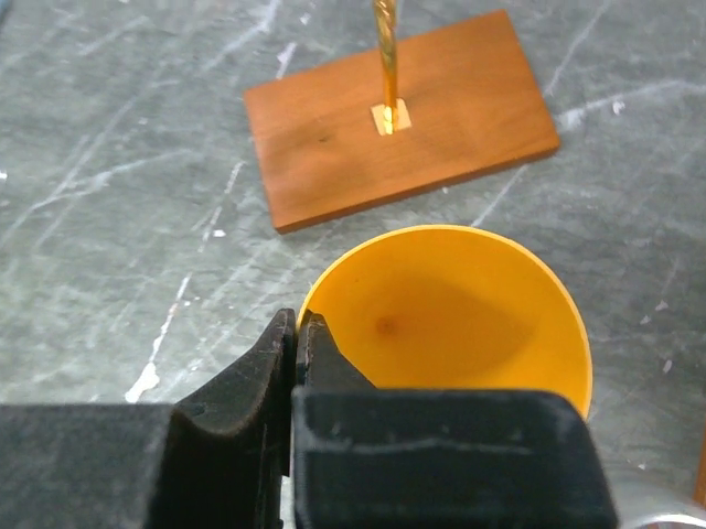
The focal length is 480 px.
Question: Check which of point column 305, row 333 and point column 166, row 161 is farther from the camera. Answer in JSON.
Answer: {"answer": "point column 166, row 161"}

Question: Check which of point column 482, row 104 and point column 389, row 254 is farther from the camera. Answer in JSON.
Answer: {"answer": "point column 482, row 104"}

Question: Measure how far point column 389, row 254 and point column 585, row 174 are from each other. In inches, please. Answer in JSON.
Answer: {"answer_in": 10.3}

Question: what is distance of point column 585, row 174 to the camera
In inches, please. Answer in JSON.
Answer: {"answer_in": 14.1}

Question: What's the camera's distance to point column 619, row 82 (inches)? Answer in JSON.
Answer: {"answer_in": 14.5}

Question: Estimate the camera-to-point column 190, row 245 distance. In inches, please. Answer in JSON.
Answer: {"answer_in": 14.7}

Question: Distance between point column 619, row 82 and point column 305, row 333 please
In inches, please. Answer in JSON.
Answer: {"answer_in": 14.3}

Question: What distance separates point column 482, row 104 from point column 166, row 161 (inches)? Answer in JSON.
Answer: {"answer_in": 10.1}

